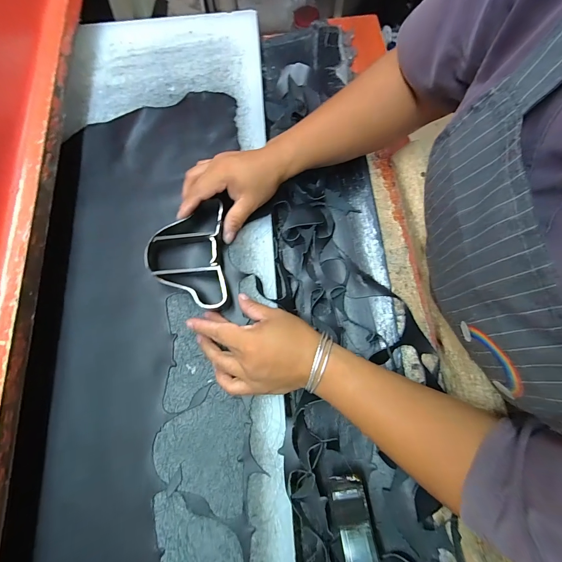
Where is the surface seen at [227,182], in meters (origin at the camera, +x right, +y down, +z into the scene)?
(-0.063, -0.116, 0.347)

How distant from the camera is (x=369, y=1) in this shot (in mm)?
1433

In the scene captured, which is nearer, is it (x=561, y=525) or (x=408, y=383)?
(x=561, y=525)

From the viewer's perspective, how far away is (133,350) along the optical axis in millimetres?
354

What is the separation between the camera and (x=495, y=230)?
0.192m

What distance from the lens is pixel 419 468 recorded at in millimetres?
258

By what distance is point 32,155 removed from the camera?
1.144 ft

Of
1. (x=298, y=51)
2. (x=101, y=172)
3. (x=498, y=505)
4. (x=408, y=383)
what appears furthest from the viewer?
(x=298, y=51)

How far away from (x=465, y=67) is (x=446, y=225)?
144 mm

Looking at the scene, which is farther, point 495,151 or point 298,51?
point 298,51

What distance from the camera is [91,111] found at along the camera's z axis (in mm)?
458

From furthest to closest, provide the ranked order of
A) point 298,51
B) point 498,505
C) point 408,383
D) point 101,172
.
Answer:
point 298,51 → point 101,172 → point 408,383 → point 498,505

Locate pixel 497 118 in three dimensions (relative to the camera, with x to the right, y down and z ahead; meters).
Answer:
(0.144, -0.109, 0.198)

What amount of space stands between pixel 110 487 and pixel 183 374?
0.129 metres

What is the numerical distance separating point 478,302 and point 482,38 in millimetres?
204

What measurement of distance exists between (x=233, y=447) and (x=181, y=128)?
0.438 metres

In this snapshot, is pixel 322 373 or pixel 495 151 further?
pixel 322 373

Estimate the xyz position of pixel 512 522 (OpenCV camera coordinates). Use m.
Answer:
(0.163, 0.170, 0.208)

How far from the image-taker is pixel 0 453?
0.264 m

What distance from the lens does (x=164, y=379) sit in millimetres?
340

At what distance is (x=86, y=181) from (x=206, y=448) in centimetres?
39.6

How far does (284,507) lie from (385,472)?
11.7cm

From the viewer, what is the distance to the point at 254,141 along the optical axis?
43.7cm
